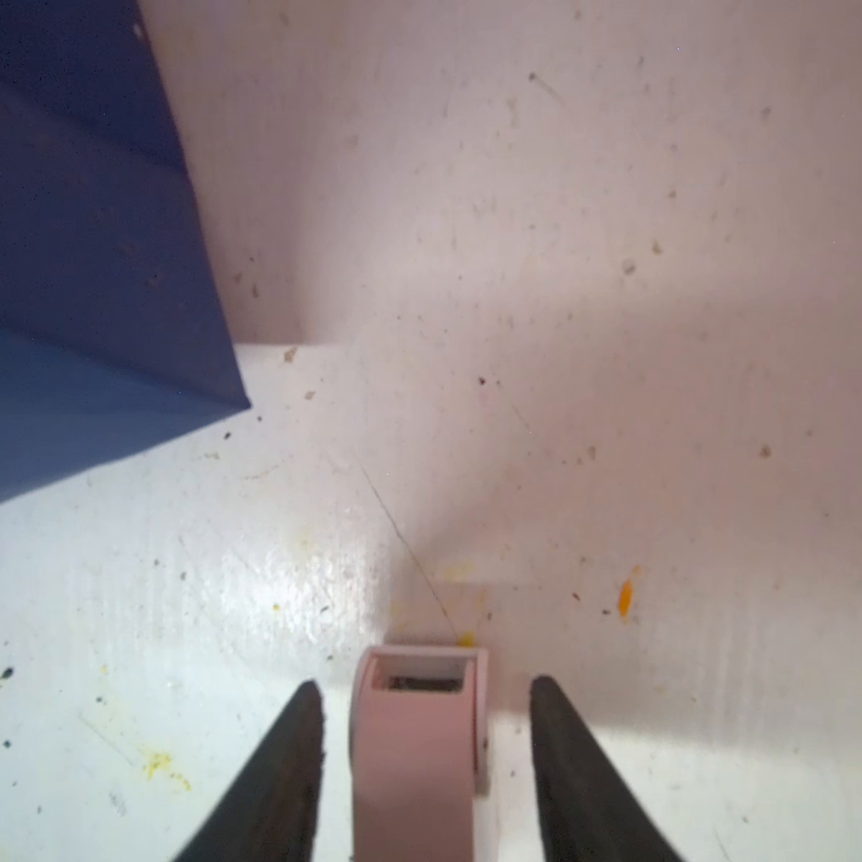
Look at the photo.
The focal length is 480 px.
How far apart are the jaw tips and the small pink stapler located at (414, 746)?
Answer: About 1.0 centimetres
